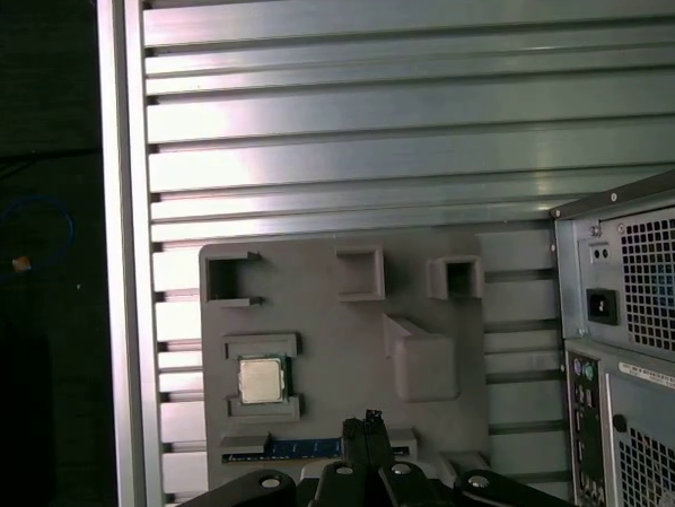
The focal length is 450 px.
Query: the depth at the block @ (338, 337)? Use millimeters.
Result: Approx. 345 millimeters.
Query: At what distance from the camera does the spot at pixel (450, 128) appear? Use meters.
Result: Approx. 0.360 meters.
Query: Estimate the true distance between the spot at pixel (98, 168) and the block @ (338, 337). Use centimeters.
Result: Approx. 115.7 centimeters.
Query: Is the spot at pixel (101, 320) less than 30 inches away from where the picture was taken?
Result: Nope.
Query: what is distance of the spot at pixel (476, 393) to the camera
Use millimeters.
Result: Approx. 343 millimeters.
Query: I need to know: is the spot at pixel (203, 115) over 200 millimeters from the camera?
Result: Yep.
